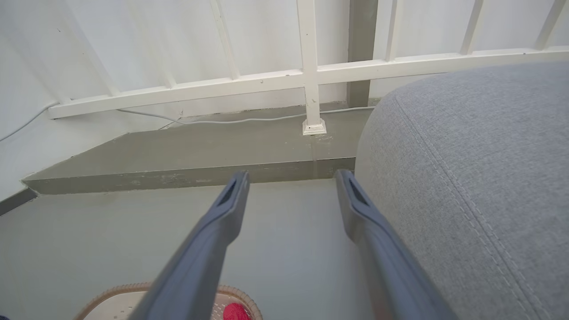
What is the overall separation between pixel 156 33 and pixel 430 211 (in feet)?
3.01

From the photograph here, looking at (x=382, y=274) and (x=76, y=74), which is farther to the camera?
(x=76, y=74)

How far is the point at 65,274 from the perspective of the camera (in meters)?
0.49

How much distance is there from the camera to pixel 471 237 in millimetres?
141

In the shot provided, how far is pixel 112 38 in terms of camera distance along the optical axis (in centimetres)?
70.7

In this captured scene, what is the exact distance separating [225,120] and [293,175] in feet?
1.24

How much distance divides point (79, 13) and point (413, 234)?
888mm

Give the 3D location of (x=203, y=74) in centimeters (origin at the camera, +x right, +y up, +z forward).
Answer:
(-30.7, 32.1, 82.1)

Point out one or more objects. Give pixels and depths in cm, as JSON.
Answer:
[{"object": "matt woven-fabric seat", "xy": [480, 178], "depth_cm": 15.8}]

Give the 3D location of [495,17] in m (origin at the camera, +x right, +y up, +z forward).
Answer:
(0.671, 0.453, 0.649)

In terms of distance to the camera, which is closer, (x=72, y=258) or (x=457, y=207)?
(x=457, y=207)

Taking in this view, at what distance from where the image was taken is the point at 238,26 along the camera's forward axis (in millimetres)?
709

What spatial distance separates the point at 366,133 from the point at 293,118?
44.3 cm

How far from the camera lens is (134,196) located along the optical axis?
26.14 inches

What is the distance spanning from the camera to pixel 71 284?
0.47 metres

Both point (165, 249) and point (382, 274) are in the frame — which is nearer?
point (382, 274)

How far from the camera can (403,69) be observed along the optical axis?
0.54 meters

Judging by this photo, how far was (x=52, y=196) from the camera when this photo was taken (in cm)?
72.4
